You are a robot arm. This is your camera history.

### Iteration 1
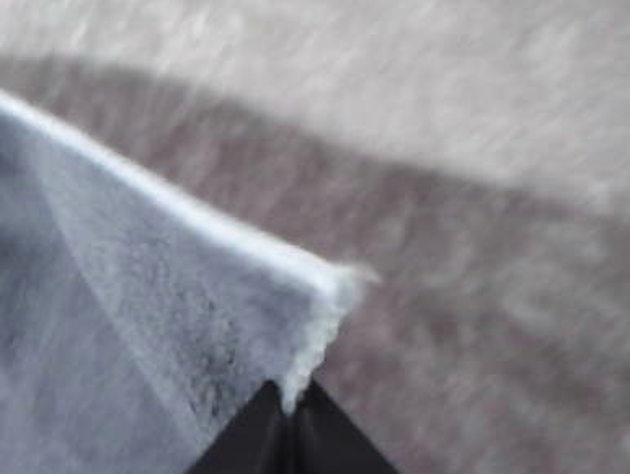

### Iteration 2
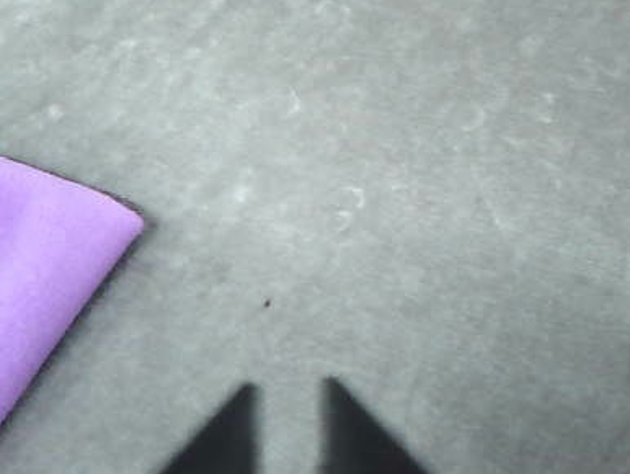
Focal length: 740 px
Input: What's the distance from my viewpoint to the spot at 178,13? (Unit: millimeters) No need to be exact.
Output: 398
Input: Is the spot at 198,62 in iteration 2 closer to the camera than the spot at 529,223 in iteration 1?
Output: nope
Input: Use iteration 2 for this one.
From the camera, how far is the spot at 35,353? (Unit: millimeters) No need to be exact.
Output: 291
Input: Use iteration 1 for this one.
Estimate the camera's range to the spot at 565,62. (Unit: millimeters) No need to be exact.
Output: 151
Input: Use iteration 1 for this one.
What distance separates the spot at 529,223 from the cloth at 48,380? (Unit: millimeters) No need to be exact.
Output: 148
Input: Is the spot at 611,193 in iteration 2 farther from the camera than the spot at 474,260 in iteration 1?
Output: yep
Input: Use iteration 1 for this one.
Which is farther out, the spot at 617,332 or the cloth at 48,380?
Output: cloth at 48,380
